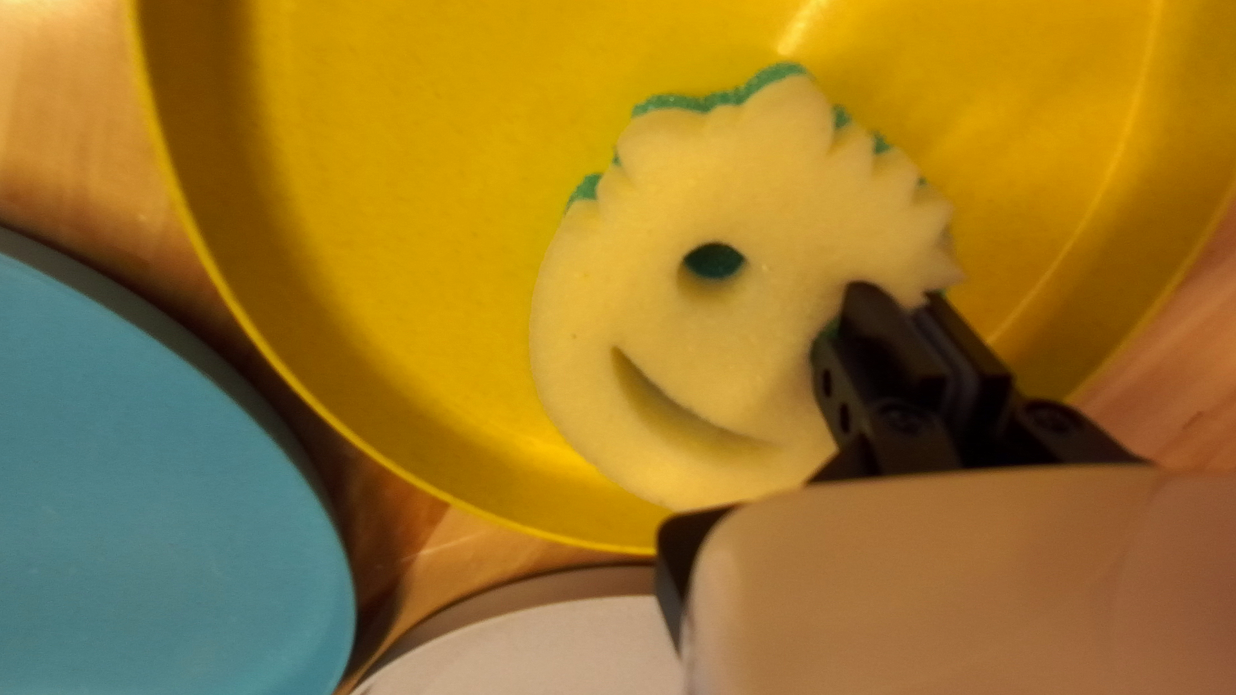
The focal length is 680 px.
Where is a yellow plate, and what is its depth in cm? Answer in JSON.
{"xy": [388, 129], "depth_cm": 16.6}
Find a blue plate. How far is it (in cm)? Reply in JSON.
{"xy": [177, 580], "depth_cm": 23.8}
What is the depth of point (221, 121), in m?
0.153
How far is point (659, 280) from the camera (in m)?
0.146
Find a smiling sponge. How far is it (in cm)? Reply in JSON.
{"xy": [753, 206], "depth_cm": 13.7}
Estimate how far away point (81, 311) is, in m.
0.183
